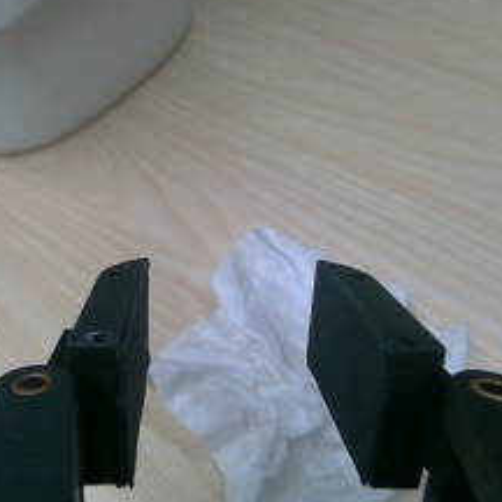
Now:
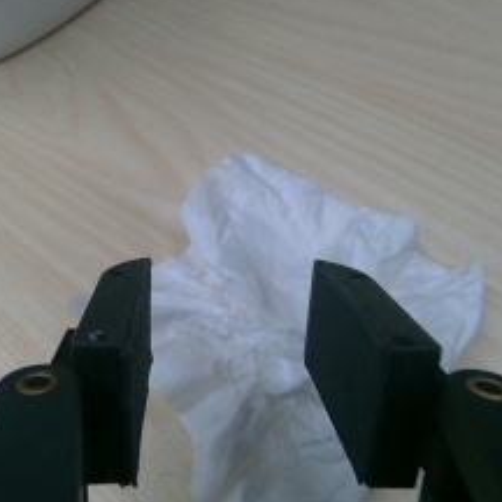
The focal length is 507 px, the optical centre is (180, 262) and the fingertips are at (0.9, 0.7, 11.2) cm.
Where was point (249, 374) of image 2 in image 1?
[271, 420]
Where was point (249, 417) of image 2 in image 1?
[273, 456]
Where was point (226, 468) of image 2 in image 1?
[254, 498]
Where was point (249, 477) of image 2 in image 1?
out of view
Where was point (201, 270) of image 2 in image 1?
[229, 330]
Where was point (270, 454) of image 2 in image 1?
[290, 488]
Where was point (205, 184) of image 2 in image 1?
[232, 256]
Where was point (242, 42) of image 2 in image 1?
[259, 126]
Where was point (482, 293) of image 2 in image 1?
[466, 350]
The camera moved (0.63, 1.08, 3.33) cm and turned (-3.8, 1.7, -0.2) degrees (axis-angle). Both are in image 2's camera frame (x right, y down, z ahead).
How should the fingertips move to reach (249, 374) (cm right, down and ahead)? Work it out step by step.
Same point in image 1: (271, 420)
Lens distortion: small
Corrected for the turn = (271, 420) rotated by (3.8, -1.7, 0.2) degrees = (254, 383)
Shift in y = 383 - 374 = 9 px, too small to triangulate
Estimated depth ≈ 13.9 cm
Right of the camera = (x - centre x) · depth / focal length = (249 - 180) · 13.9 / 507 = 1.9 cm
Down from the camera = (y - centre y) · depth / focal length = (374 - 262) · 13.9 / 507 = 3.1 cm
Offset = (right, down, depth) - fingertips = (1.9, 3.1, 13.9) - (0.9, 0.7, 11.2) = (1.0, 2.4, 2.7) cm
Between the fingers? no
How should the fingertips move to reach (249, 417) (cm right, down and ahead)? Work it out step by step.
Same point in image 1: (273, 456)
Lens distortion: small
Corrected for the turn = (273, 456) rotated by (3.8, -1.7, 0.2) degrees = (255, 418)
Shift in x = 255 - 249 = 6 px, too small to triangulate
Estimated depth ≈ 13.4 cm
Right of the camera = (x - centre x) · depth / focal length = (249 - 180) · 13.4 / 507 = 1.8 cm
Down from the camera = (y - centre y) · depth / focal length = (417 - 262) · 13.4 / 507 = 4.1 cm
Offset = (right, down, depth) - fingertips = (1.8, 4.1, 13.4) - (0.9, 0.7, 11.2) = (0.9, 3.4, 2.2) cm
Between the fingers? no
